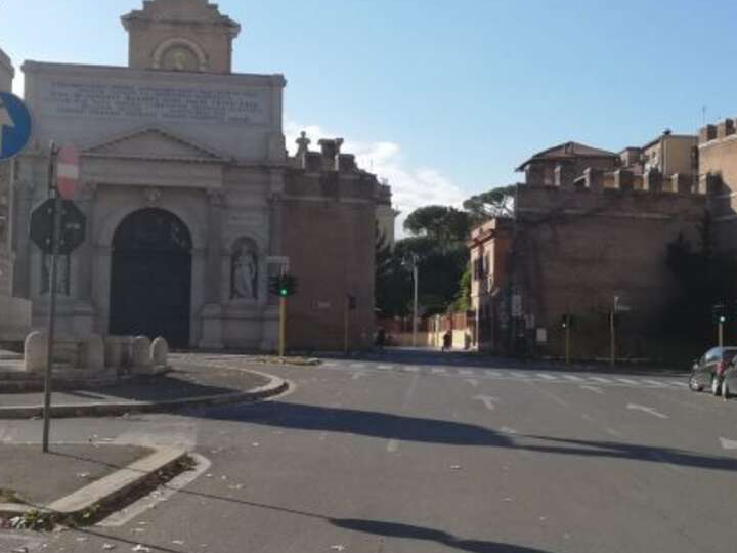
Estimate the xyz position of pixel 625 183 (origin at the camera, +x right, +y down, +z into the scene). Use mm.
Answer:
(16058, -5779, 75256)

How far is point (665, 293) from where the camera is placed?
74124mm

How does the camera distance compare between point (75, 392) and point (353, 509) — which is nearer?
point (353, 509)

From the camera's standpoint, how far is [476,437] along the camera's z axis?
18522 millimetres

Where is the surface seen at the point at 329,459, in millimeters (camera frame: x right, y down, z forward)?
(-490, 2282, 15239)

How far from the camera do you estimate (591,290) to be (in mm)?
73000

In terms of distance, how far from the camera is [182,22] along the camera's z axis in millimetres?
73143

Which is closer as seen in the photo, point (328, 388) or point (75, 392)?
point (75, 392)

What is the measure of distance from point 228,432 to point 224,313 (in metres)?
43.7

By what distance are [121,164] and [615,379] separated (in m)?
29.2

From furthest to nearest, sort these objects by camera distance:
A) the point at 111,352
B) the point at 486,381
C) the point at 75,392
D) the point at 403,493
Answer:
the point at 486,381
the point at 111,352
the point at 75,392
the point at 403,493

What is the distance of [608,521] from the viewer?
1066 centimetres

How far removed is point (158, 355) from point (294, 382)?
13.9 feet

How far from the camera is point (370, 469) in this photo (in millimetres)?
14224

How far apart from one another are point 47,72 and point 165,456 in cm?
5360

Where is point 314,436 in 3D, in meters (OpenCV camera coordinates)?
(-0.80, 2.39, 18.20)

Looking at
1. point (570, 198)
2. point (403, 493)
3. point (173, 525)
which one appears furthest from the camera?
point (570, 198)

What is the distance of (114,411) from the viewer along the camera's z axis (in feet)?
68.8

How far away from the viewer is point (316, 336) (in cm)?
6836

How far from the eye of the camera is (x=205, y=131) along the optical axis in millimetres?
63886

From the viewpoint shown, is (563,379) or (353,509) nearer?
(353,509)

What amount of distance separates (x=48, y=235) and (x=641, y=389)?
87.5 feet

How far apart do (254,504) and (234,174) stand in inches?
2095
